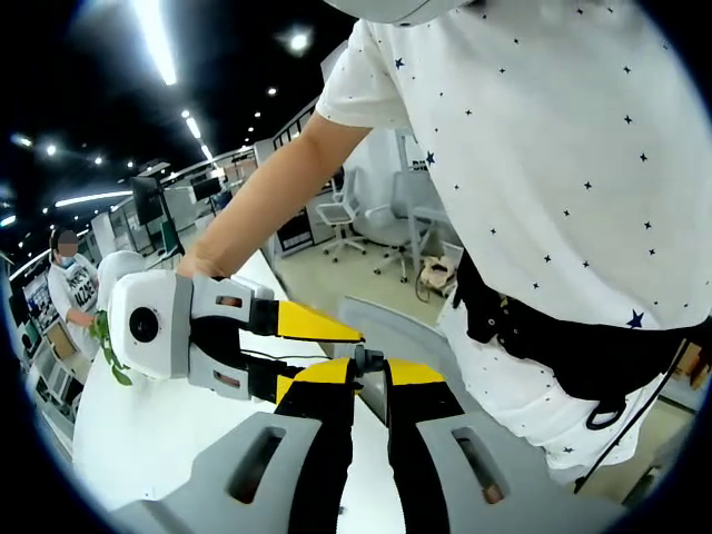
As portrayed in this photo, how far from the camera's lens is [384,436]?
1.016 feet

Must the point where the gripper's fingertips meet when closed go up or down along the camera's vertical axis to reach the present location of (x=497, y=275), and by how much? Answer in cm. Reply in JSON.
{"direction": "up", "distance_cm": 4.7}

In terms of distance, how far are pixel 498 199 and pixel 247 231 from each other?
0.782 feet

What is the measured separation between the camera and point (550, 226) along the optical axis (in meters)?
0.09

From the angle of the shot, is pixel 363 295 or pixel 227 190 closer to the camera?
pixel 363 295

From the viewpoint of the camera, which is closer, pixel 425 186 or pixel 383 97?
pixel 383 97

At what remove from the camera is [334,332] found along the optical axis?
0.387ft

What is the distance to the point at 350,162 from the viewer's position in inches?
100.09

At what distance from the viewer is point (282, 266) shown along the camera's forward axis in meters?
2.71

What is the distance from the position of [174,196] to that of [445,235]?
224.60 inches

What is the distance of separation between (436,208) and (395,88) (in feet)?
4.22

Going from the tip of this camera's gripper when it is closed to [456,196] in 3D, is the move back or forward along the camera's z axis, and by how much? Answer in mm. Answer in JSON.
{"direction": "forward", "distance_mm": 26}

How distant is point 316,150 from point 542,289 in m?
0.28

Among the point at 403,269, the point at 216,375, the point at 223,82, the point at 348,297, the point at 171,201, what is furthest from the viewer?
the point at 171,201

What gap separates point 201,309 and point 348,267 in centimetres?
220.3

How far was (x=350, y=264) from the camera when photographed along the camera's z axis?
2385 millimetres

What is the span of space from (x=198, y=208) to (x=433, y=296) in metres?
5.20

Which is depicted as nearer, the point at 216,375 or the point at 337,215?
the point at 216,375

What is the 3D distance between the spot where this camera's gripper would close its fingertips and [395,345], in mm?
270

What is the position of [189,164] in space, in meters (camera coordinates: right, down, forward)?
(-4.631, -2.456, 4.565)

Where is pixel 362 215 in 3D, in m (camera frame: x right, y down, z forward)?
(-0.031, -0.438, 2.430)

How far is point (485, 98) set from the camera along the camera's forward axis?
0.09 m

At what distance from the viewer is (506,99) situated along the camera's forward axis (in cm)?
7.8

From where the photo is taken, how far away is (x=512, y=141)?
0.286ft

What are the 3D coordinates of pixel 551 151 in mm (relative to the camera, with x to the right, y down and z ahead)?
(80, -45, 70)

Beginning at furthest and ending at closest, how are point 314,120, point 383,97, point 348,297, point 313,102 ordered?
point 313,102 → point 348,297 → point 314,120 → point 383,97

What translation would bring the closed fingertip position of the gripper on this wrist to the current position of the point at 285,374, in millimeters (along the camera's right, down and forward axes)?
(-49, 8, 1)
